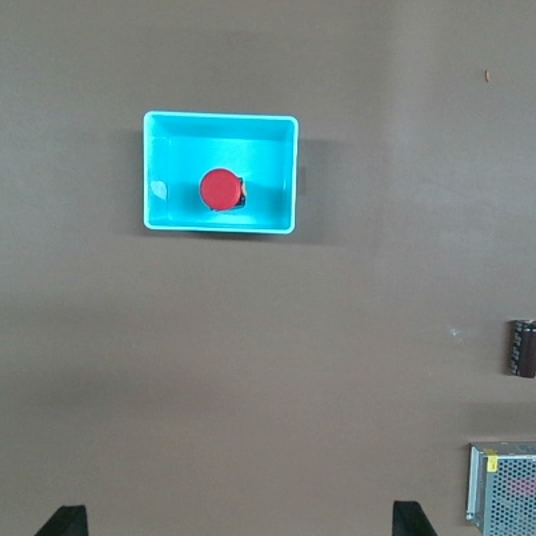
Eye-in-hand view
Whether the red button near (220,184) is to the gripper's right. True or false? False.
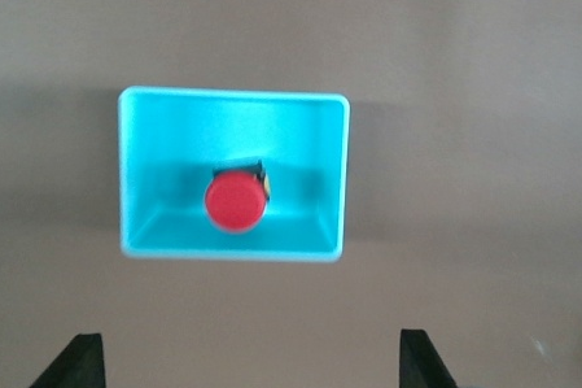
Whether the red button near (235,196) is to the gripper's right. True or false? False.
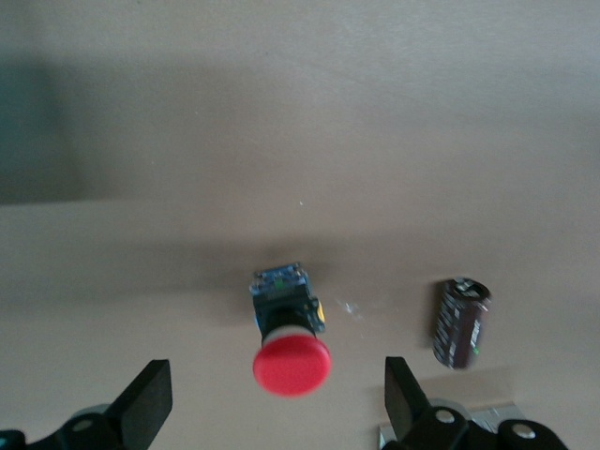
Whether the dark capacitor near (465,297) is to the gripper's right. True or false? True.
